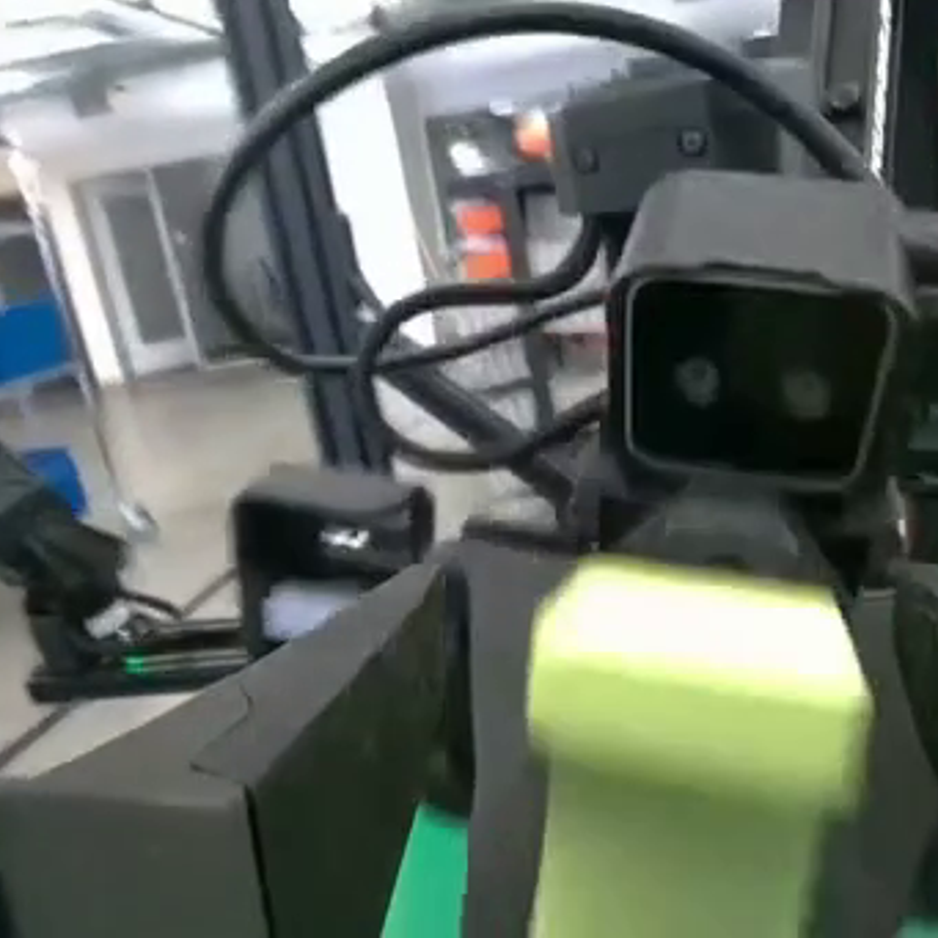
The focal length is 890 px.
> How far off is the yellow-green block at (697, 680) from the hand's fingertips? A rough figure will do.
0.03m
